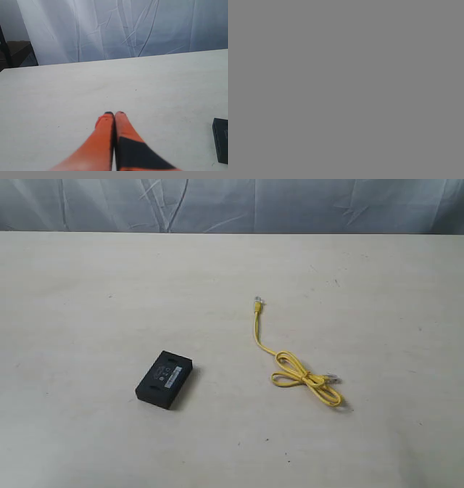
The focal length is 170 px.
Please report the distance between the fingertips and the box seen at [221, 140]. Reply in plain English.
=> 26.8 centimetres.
